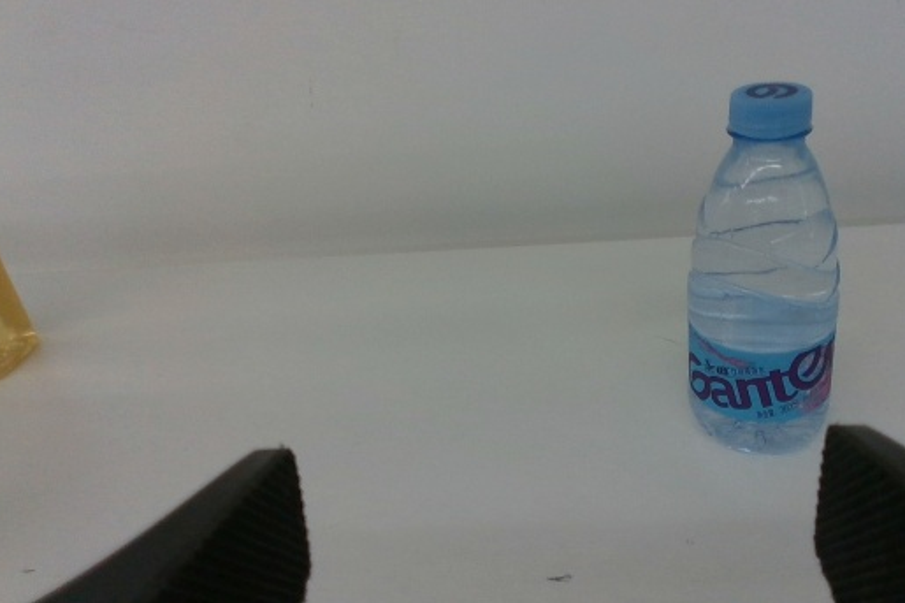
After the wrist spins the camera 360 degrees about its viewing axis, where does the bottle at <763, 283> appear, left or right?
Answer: right
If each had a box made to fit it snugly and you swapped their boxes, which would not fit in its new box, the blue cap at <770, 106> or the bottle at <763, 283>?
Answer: the bottle
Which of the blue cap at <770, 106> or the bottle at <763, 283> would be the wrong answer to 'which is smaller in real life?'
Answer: the bottle
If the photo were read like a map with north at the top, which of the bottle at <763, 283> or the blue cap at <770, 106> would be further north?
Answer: the blue cap
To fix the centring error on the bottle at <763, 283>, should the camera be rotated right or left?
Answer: right
